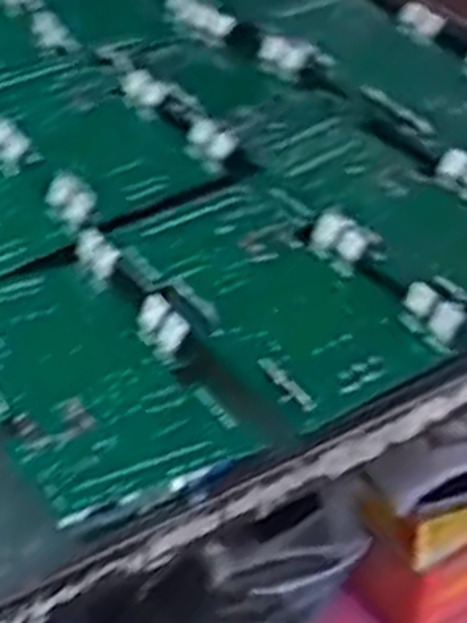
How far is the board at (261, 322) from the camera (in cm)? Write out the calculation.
Edge pixels: (111, 235), (450, 353)
True span: about 24.2 cm
Span in pixels = sqrt((450 - 111)^2 + (353 - 235)^2) = 359 px
Focal length: about 1070 px
Depth = focal length * true span / span in pixels = 1070 * 24.2 / 359 = 72.1 cm
